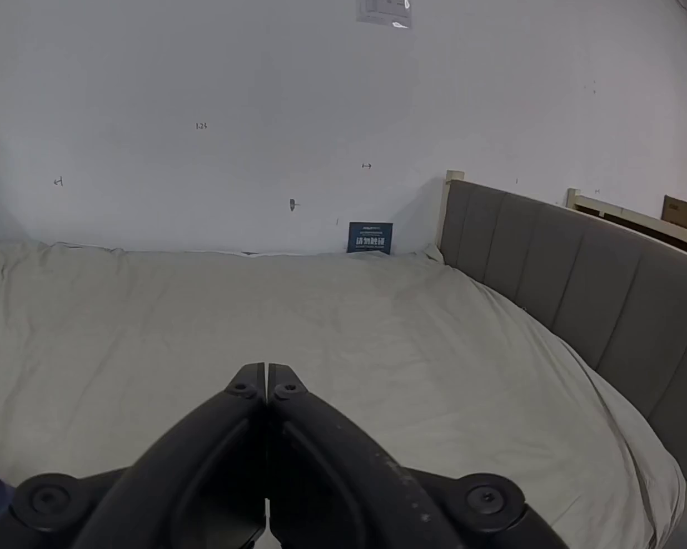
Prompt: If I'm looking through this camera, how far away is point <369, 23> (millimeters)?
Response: roughly 922 mm

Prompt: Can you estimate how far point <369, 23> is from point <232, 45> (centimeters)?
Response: roughly 52.1 cm

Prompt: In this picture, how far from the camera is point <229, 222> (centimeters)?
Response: roughly 109.2 cm

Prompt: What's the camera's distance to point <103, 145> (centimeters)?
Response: roughly 86.3 cm

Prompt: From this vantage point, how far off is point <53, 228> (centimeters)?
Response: roughly 91.8 cm

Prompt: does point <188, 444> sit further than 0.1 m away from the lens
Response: no

